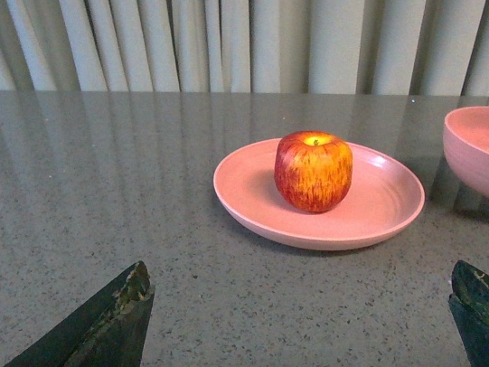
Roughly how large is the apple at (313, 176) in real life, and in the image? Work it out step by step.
True size ~ 7.3 cm
Edges: (313, 131), (313, 211)
Size in pixels = 211 - 131 = 80 px
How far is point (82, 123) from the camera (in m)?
0.549
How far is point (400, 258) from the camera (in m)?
0.288
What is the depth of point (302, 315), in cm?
23.6
